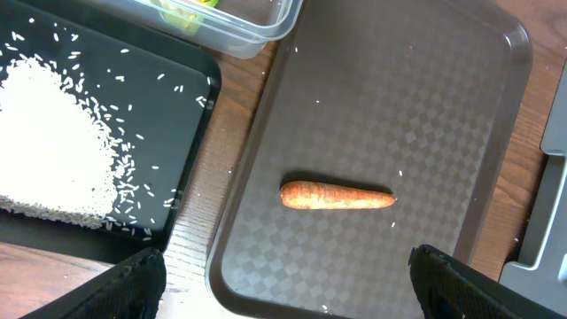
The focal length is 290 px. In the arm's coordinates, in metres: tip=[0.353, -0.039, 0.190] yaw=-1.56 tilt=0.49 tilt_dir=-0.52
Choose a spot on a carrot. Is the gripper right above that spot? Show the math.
Carrot: pixel (306, 195)
Going straight down, the gripper lands at: (231, 185)
Offset right in the image ≈ 0.070 m
Offset up in the image ≈ -0.009 m
Image right, in the arm's axes = (cos(yaw), sin(yaw)) = (cos(-1.56), sin(-1.56)) = (0.011, -1.000)
Image up, in the arm's axes = (-sin(yaw), cos(yaw)) = (1.000, 0.011)
Move = offset right * image right + offset up * image up = 0.070 * (0.011, -1.000) + (-0.009) * (1.000, 0.011) = (-0.008, -0.070) m
Target = tip + move = (0.353, -0.039) + (-0.008, -0.070) = (0.345, -0.109) m
Distance to move = sqrt((-0.008)^2 + (-0.070)^2) = 0.070 m
Lined up (within 0.02 m)? 0.070 >= 0.02, so no
